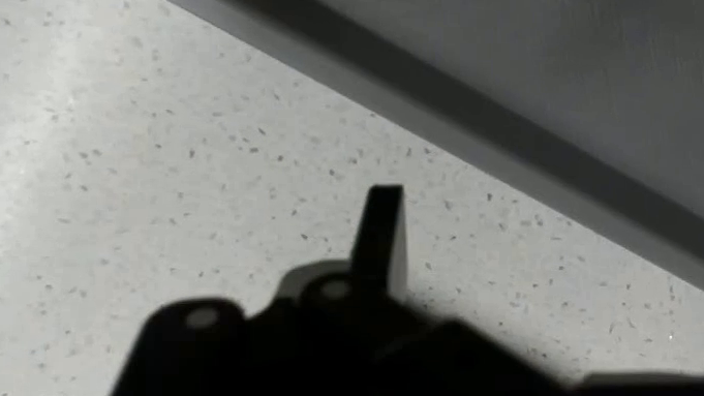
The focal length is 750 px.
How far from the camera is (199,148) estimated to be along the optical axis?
0.961 feet

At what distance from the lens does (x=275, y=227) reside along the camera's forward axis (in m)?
0.305

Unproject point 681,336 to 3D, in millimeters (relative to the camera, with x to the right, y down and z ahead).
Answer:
(137, 58, 304)

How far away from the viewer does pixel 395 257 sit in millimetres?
129

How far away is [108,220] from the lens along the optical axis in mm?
313

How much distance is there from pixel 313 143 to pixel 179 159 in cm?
5.1

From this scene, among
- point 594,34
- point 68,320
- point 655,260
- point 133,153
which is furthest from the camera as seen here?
point 68,320

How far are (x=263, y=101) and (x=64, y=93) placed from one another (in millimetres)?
71

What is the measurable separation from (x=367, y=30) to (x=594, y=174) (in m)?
0.097

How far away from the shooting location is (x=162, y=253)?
0.317m

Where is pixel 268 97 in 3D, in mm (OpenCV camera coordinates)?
(-30, -37, 279)

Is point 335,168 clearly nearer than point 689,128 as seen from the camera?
No

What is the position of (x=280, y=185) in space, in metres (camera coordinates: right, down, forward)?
(-0.026, -0.005, 0.296)

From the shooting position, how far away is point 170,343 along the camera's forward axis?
107mm

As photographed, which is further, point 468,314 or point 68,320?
point 68,320

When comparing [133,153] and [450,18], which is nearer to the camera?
[450,18]

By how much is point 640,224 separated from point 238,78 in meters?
0.155

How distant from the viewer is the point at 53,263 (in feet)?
1.070

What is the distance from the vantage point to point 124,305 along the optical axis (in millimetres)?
332

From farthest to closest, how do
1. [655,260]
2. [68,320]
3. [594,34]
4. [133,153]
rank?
[68,320] → [133,153] → [655,260] → [594,34]

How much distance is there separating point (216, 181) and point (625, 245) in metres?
0.156

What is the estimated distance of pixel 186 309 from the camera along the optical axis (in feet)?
0.374
